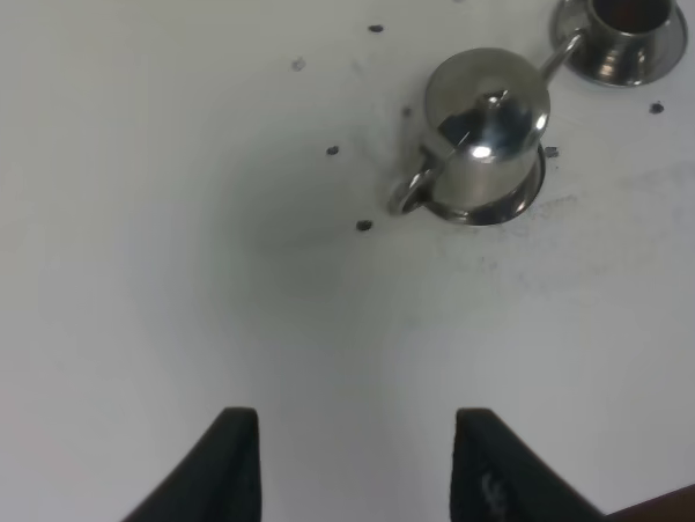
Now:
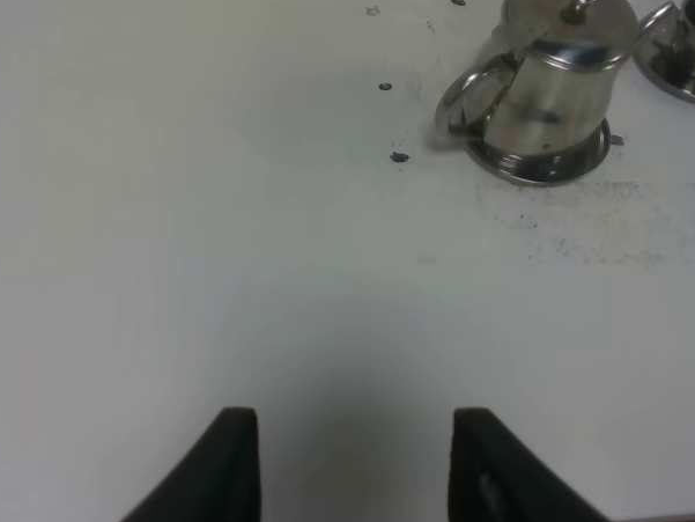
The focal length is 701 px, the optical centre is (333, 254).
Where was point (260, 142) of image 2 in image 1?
[239, 247]
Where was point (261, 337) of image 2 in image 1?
[295, 440]
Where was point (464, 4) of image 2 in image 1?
[382, 29]
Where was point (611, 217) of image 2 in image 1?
[559, 236]
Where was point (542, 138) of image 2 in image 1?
[485, 195]
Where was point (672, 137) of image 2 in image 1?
[601, 132]
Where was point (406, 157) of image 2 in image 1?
[370, 224]
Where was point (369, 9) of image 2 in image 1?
[295, 63]
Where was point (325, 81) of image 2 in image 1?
[277, 161]
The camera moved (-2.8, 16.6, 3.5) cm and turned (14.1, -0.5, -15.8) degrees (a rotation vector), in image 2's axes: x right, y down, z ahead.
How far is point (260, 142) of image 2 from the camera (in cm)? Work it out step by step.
Match in image 1: (239, 247)
Lens distortion: small
Without the rotation = (239, 247) rotated by (-14.1, 0.5, 15.8) degrees = (225, 395)
Shift in y = 395 - 142 = 253 px
Pixels from centre = 395 - 254 = 141 px
Depth = (focal length · move down - pixels from centre · move ahead) / shift = (701 · 16.6 - 141 · 3.5) / 253 = (11636.6 - 493.5) / 253 = 11143.1 / 253 = 44.0 cm
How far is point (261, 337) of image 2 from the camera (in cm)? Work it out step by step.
Match in image 1: (295, 440)
Lens distortion: small
Without the rotation = (295, 440) rotated by (-14.1, 0.5, 15.8) degrees = (218, 620)
Shift in y = 620 - 337 = 283 px
Pixels from centre = 620 - 254 = 366 px
Depth = (focal length · move down - pixels from centre · move ahead) / shift = (701 · 16.6 - 366 · 3.5) / 283 = (11636.6 - 1281) / 283 = 10355.6 / 283 = 36.6 cm
